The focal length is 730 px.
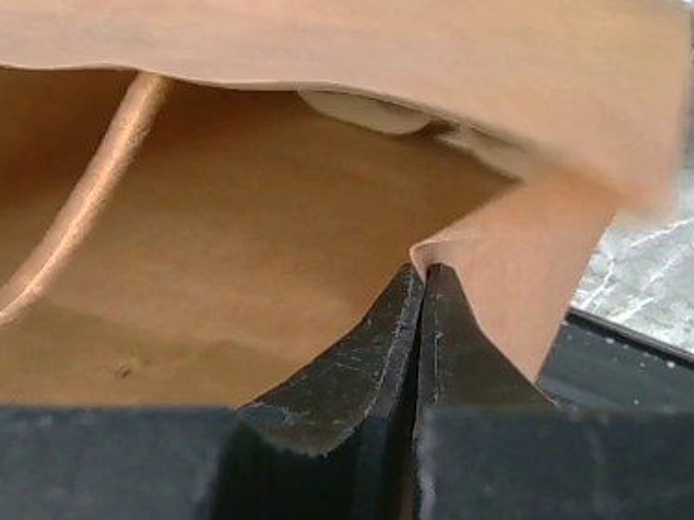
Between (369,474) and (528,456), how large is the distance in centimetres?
2.4

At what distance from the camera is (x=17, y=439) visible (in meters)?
0.04

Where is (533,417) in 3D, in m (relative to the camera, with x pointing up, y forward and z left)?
(-0.007, 0.034, -0.009)

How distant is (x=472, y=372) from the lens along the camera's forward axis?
0.09 metres

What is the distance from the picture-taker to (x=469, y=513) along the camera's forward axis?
32 millimetres

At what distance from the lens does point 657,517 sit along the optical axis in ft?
0.10

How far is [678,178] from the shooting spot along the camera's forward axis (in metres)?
0.41

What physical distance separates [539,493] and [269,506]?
18mm

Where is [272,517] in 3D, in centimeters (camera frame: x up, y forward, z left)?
(-1.5, 4.5, 0.4)

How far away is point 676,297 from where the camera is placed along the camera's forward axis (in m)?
0.44

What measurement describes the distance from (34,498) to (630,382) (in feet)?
1.58

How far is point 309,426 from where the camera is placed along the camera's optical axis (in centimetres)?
7.6

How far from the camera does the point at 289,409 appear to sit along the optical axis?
82 mm

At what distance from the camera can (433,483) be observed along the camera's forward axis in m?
0.03

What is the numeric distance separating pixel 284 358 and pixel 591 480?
226mm

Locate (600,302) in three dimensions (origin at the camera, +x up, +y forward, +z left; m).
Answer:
(-0.028, 0.460, -0.165)
